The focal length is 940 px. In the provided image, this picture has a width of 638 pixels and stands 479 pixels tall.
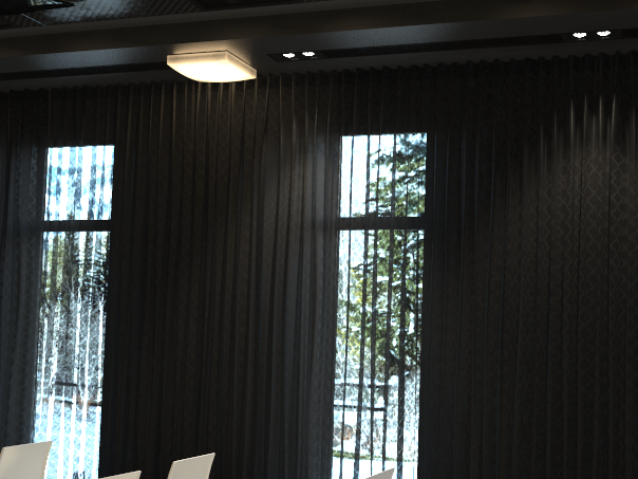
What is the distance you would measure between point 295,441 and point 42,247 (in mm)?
2830

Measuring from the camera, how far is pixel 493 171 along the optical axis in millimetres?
6595

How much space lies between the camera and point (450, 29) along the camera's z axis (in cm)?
623

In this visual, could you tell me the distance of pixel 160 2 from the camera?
647 centimetres

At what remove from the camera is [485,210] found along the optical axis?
6.69 m

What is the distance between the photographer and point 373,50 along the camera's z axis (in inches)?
267

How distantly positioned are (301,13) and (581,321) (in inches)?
112

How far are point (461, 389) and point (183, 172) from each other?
282 centimetres

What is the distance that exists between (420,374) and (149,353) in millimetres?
2222

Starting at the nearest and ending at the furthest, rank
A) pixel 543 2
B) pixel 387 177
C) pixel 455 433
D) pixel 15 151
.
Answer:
pixel 543 2 → pixel 455 433 → pixel 387 177 → pixel 15 151

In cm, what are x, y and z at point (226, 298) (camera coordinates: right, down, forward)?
(-71, 46, 728)

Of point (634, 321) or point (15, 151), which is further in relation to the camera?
point (15, 151)

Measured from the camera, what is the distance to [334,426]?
686cm

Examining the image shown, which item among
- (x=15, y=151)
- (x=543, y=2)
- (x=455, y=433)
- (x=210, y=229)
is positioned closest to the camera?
(x=543, y=2)

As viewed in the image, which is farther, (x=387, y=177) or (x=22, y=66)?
(x=22, y=66)

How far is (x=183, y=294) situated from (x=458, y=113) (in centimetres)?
258

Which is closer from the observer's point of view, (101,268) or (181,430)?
(181,430)

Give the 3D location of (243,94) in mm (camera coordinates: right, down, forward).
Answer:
(-588, -1133, 7442)

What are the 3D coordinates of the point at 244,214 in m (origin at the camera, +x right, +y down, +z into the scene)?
(-0.58, -0.20, 7.40)

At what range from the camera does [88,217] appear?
787 cm

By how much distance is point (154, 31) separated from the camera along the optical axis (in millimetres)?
6935

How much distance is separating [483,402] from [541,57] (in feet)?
8.15

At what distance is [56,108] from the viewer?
26.6 ft
